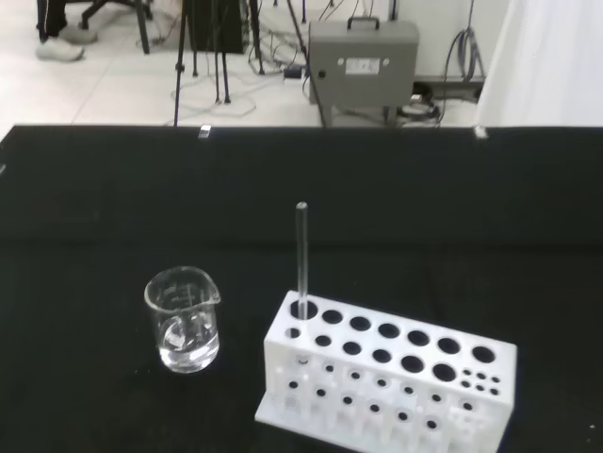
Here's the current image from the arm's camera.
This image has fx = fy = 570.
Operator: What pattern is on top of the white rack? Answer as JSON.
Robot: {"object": "white rack", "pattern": "rows of round holes"}
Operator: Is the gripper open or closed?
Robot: No gripper is visible
Operator: How far does pixel (464, 28) lie from the point of view of this shot?
Robot: I'd estimate 2.63 m.
Operator: Of the white test tube rack located at (396, 372) and pixel (25, 328), which one is farther from the camera?
Robot: It's pixel (25, 328).
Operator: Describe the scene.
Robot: A glass beaker holding some clear liquid and a white test tube rack sit on a black-covered table. A clear glass rod or tube stands upright in the rack. Behind the table are tripod legs, cables, a grey metal box and a white curtain on a pale floor.
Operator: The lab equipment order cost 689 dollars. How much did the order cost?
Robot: 689 dollars
Operator: Determine whether pixel (427, 44) is positioned at a distance of less than 6 m from the camera. Yes or no?
Robot: Yes.
